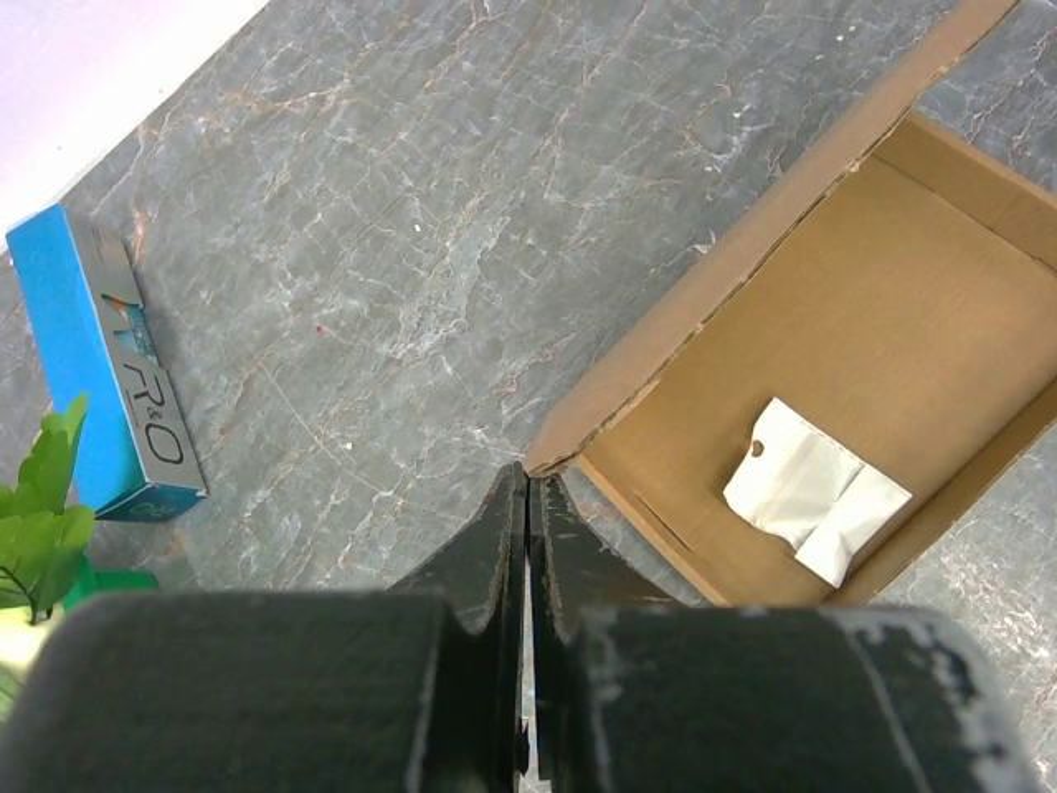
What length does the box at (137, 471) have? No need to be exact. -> 19 cm.
